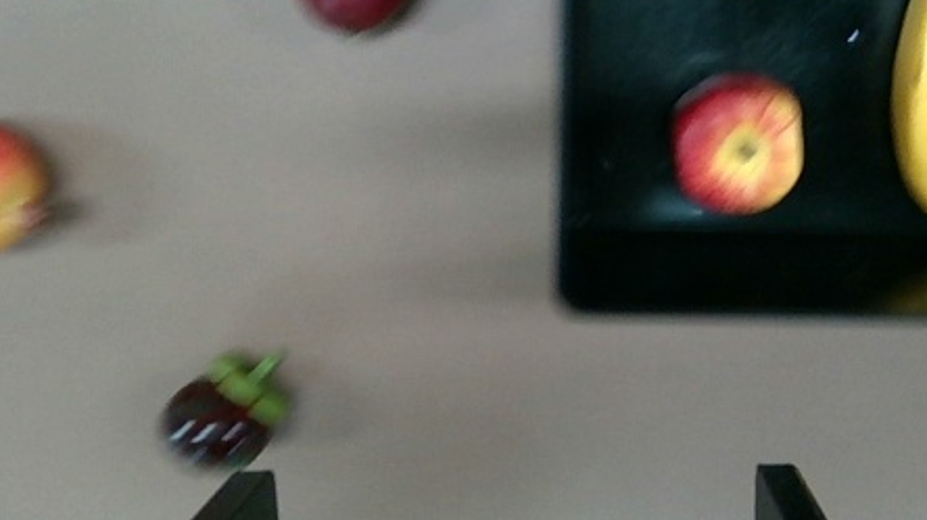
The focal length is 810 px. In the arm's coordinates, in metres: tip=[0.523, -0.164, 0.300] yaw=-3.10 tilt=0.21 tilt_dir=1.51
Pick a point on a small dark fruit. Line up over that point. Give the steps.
Small dark fruit: at (222, 414)
Spot straight below the gripper: (561, 168)
Gap right in the picture: about -0.194 m
Gap up in the picture: about -0.148 m
Picture right, in the arm's axes = (cos(yaw), sin(yaw)) = (cos(-3.10), sin(-3.10)) = (-0.999, -0.042)
Picture up, in the arm's axes = (-sin(yaw), cos(yaw)) = (0.042, -0.999)
Move = gap right * picture right + gap up * picture up = -0.194 * (-0.999, -0.042) + (-0.148) * (0.042, -0.999) = (0.188, 0.156) m
New position = tip + move = (0.523, -0.164) + (0.188, 0.156) = (0.711, -0.008) m
Length of the move = sqrt(0.188^2 + 0.156^2) = 0.244 m
Lined up to begin with (within 0.02 m)? 0.244 >= 0.02, so no
